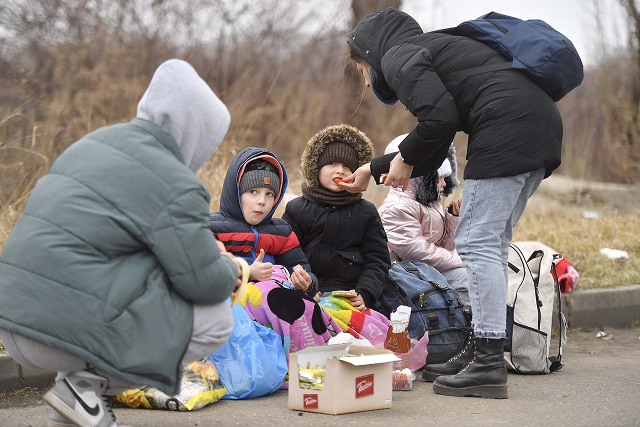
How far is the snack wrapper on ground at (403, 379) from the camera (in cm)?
759.0
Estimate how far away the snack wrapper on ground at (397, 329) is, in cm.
799.2
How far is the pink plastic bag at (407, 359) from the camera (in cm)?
824.2
